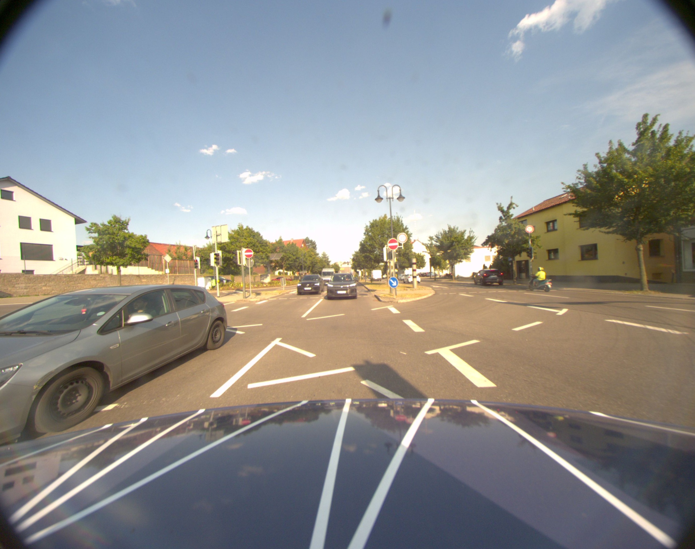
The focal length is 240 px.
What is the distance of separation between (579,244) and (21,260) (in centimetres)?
5431

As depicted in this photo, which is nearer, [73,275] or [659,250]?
[659,250]

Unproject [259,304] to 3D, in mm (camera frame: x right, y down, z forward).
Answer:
(-5358, 1617, 14681)

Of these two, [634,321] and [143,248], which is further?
[143,248]

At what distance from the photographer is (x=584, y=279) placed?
67.0 ft

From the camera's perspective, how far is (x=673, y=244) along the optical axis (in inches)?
586

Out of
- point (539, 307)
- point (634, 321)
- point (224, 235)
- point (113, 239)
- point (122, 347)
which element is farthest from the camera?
point (113, 239)

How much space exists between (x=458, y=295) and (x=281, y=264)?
33612 mm

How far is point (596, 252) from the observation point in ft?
70.4

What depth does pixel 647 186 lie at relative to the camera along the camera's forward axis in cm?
1181

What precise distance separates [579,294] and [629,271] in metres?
7.31

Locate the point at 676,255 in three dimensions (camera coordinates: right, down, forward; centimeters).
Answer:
(1975, -128, 1472)

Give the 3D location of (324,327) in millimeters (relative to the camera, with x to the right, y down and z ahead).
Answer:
(-786, 1599, 7777)

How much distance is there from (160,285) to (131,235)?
53.8ft

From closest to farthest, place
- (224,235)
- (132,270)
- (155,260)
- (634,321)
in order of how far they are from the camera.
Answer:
(634,321) → (224,235) → (132,270) → (155,260)

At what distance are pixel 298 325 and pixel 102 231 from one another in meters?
21.5

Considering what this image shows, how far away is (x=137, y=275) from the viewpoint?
3190 cm

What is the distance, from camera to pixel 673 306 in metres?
9.63

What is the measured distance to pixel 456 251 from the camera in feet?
114

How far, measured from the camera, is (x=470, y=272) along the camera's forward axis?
142 ft

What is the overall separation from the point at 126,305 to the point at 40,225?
39.4 meters

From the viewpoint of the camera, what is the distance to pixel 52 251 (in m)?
28.0
